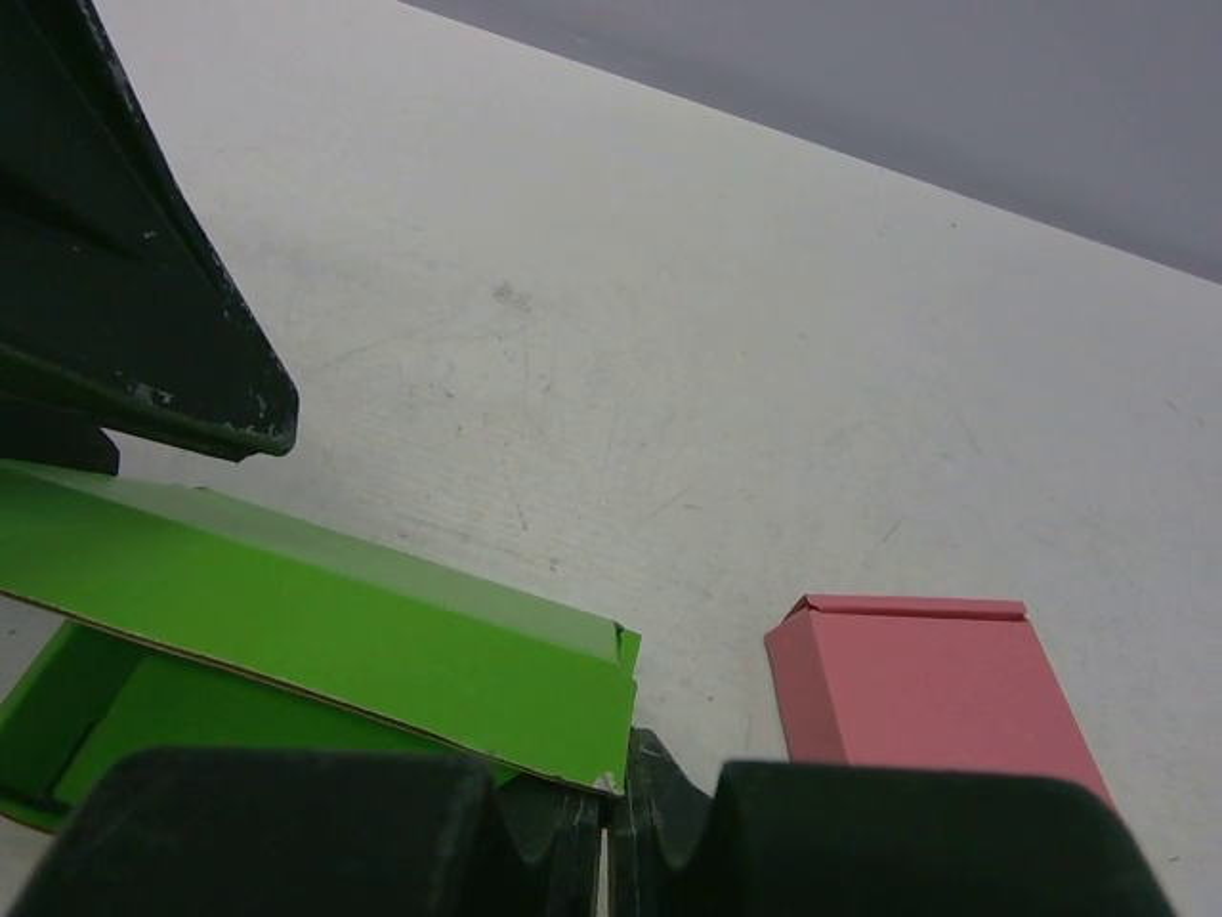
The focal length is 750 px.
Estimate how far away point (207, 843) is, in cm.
3.4
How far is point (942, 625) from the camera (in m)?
0.227
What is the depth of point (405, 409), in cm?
27.2
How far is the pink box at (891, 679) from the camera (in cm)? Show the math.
Real span ≈ 8.5 cm
Edges: (772, 663), (1067, 703)
Apparent span = √((1067 − 772)² + (703 − 663)²) = 298 px
Distance = focal length × real span / apparent span = 750 × 8.5 / 298 = 21.4 cm
